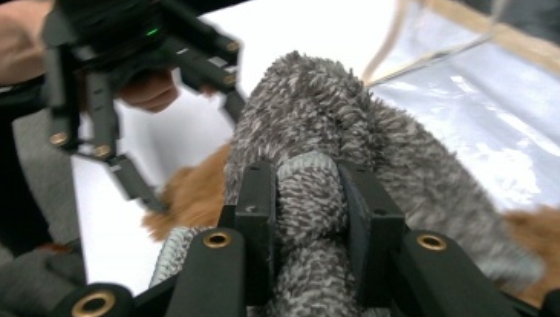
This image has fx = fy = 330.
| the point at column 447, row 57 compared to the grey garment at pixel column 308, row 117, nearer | grey garment at pixel column 308, row 117 |
